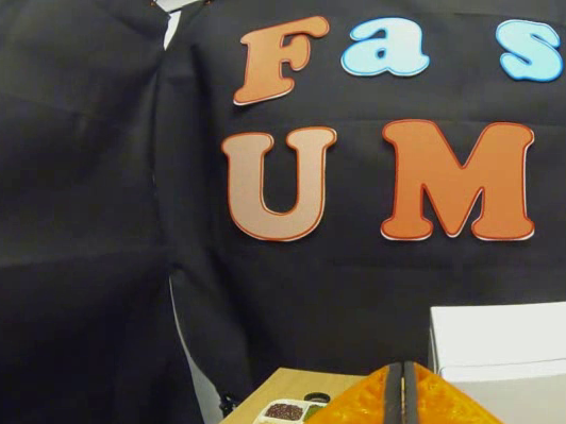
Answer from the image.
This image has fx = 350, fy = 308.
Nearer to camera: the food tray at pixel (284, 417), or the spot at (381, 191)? the food tray at pixel (284, 417)
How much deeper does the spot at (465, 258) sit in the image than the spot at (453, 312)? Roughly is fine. roughly 8 inches
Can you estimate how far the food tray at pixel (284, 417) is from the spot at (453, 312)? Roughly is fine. roughly 15 inches
